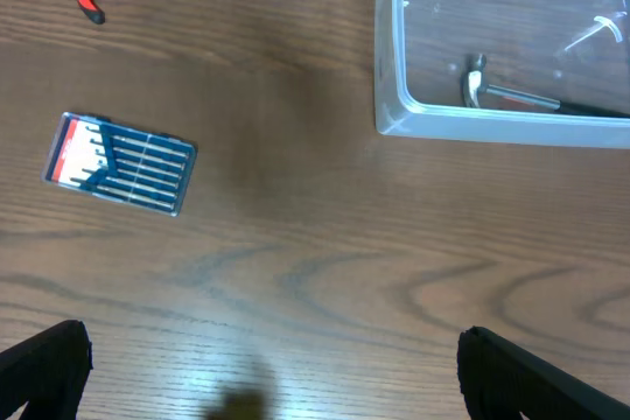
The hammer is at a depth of 15.5 inches.
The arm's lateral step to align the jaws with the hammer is 8.2 inches to the right.
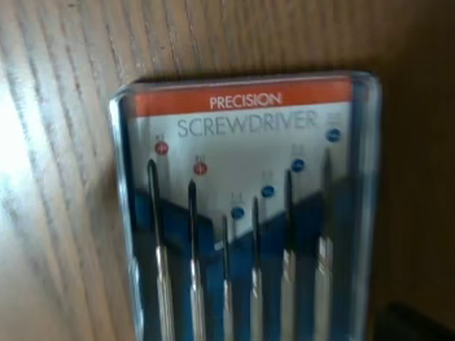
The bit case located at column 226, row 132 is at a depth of 5.0 inches.
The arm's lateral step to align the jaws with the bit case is 0.7 inches to the right.
